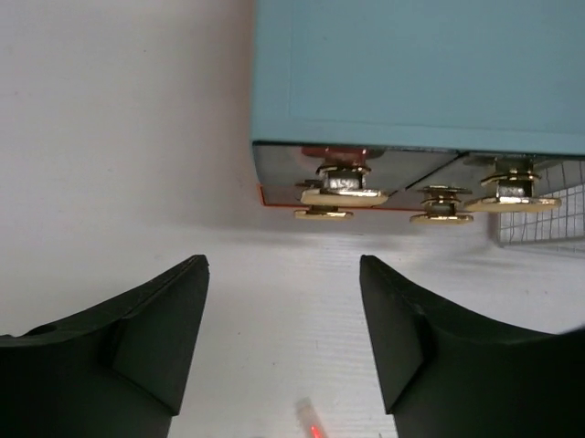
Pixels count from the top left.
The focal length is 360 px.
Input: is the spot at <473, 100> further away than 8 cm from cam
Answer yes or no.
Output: Yes
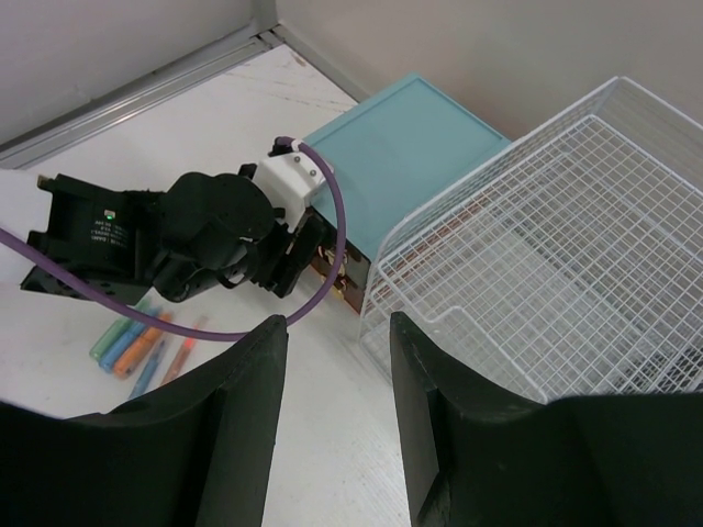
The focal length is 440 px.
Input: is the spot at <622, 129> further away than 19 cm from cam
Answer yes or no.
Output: Yes
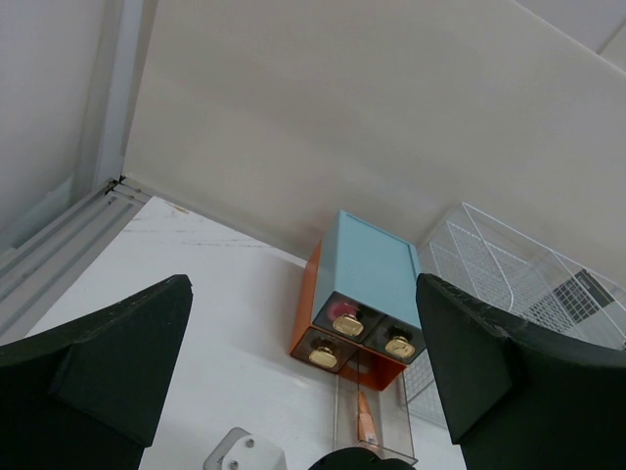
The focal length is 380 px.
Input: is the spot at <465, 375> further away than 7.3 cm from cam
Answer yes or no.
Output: Yes
